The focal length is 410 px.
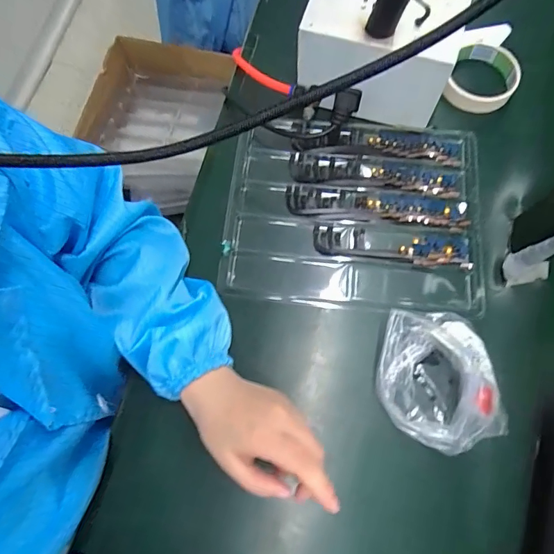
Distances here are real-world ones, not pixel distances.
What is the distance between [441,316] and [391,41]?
0.270 m

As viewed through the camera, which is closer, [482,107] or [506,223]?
[506,223]

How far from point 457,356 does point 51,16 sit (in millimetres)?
566

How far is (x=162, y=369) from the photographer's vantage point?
0.347 metres

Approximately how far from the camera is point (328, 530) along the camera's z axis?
36.9 centimetres

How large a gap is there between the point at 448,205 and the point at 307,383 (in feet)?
0.816

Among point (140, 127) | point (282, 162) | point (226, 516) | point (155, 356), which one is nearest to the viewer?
point (155, 356)

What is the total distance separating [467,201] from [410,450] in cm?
26.5

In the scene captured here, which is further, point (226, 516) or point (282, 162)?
point (282, 162)

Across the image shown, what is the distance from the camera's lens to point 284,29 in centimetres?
60.7

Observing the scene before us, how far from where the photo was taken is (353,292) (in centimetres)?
43.1

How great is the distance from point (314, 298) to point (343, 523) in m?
0.209

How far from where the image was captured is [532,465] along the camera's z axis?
1.218ft

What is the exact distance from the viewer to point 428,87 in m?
0.427

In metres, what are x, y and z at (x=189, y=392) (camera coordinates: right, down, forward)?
(-0.073, 0.096, 0.344)

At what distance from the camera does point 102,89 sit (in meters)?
0.817

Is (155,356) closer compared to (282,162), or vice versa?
(155,356)

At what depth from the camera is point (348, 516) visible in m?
0.373

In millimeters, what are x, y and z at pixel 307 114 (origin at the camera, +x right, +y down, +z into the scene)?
(35, -185, 472)

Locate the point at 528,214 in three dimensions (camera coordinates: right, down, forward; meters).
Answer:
(0.248, -0.062, 0.408)

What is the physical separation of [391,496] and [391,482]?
1.1 centimetres

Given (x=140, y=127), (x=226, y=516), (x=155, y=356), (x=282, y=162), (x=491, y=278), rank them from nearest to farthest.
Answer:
1. (x=155, y=356)
2. (x=226, y=516)
3. (x=491, y=278)
4. (x=282, y=162)
5. (x=140, y=127)

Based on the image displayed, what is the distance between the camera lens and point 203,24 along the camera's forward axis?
2.741 feet
